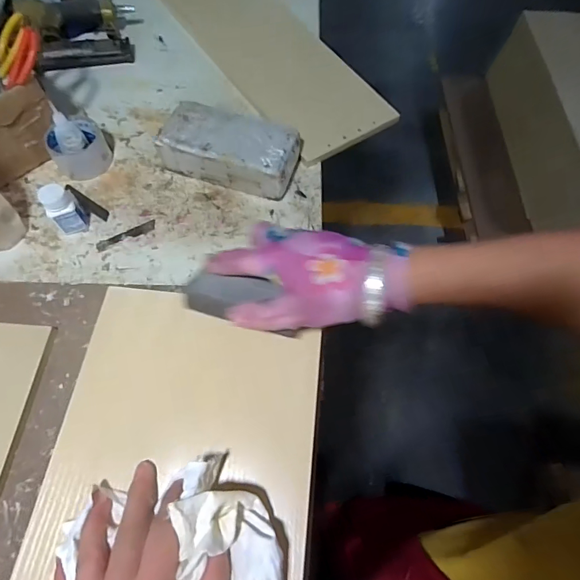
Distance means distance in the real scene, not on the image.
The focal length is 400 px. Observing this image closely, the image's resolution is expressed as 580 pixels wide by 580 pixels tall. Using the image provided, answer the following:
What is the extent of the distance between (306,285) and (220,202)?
15.58 inches

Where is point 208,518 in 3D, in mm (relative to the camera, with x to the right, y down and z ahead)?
(-51, 145, 252)

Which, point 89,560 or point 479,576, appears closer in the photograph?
point 479,576

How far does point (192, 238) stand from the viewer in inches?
23.96

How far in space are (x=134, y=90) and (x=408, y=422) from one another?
119.4 centimetres

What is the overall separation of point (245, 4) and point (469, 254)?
1.23 m

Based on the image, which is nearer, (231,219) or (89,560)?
(89,560)

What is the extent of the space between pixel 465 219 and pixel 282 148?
125.4 centimetres

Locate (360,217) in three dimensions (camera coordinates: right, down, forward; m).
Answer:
(0.316, -0.324, 1.777)

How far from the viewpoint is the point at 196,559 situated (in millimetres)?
237

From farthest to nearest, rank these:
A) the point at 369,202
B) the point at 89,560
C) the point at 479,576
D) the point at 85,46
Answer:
the point at 369,202
the point at 85,46
the point at 89,560
the point at 479,576

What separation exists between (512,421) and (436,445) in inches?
10.02

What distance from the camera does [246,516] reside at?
0.892ft

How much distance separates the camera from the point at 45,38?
2.494 feet

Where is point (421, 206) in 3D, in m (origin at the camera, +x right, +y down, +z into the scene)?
(0.566, -0.359, 1.712)

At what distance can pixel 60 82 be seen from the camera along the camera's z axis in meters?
0.76

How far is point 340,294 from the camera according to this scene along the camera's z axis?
28.3cm

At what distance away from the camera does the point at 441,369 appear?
1233 mm

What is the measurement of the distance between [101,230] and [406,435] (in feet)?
3.67

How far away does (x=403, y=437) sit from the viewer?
1.31 meters

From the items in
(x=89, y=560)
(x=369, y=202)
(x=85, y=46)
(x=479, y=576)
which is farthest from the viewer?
(x=369, y=202)

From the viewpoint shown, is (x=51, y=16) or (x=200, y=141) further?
(x=51, y=16)

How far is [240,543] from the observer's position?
0.866 ft
